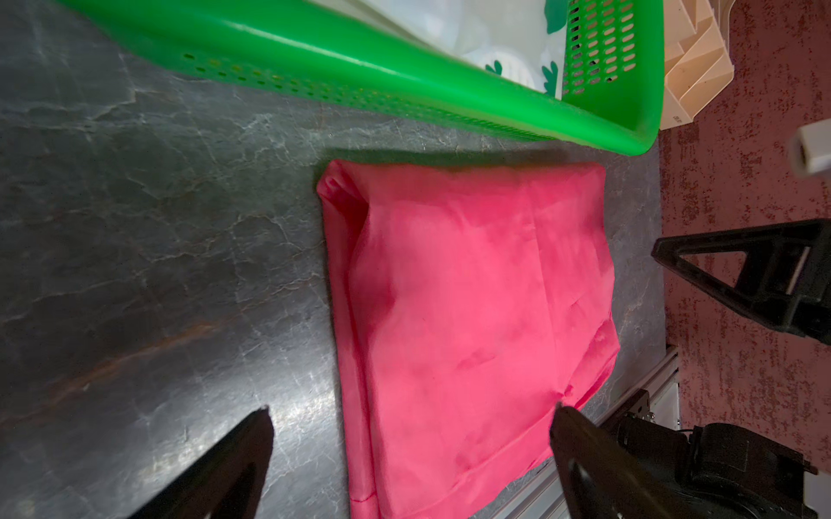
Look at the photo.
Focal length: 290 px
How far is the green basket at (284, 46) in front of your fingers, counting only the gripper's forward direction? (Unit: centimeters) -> Estimated 1.5 cm.
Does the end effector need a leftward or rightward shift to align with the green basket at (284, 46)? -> I'm going with left.
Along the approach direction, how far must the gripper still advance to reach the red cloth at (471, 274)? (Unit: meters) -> Around 0.092 m forward.
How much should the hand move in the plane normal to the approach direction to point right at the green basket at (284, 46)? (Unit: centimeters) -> Aligning the claw with the green basket at (284, 46) in the gripper's own frame takes 2.8 cm to the left and 9.8 cm up.
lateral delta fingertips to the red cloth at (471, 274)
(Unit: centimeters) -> Roughly 3.6 cm to the right for the red cloth at (471, 274).
